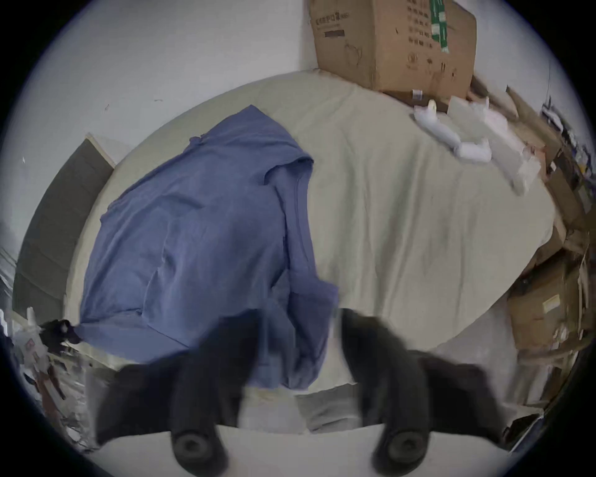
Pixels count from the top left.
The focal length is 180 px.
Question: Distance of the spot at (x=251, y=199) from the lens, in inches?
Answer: about 9.5 inches

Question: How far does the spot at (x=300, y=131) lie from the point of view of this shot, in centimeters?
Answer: about 29.7 centimeters

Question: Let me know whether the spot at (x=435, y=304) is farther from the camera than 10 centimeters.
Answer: yes

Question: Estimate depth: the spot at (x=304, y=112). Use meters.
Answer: about 0.341 meters

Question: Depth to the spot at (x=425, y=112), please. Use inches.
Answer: about 10.0 inches

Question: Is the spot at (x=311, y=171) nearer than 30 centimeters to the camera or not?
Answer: yes

